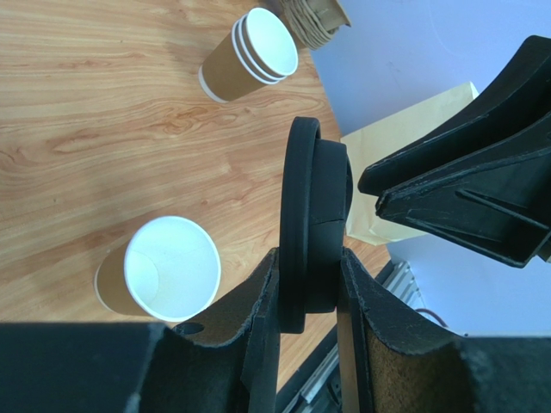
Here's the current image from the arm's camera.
How much more distant from the viewpoint is the point at <407, 138> than the point at <479, 152>? about 493 mm
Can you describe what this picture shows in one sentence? A black gripper holds a dark object above a wood-grain table with brown and white paper cups on it, beside a pale bluish surface.
depth of the point at pixel <314, 207> about 122 mm
What's the spatial distance between the point at <230, 59> and the point at pixel <314, 207>? about 400 mm
The point at <240, 81> is it farther from camera than the point at <304, 70>? (Y/N) N
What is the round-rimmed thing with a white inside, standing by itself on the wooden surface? A paper cup
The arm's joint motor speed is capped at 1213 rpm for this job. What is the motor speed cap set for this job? 1213 rpm
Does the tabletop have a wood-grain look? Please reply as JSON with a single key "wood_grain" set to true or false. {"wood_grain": true}
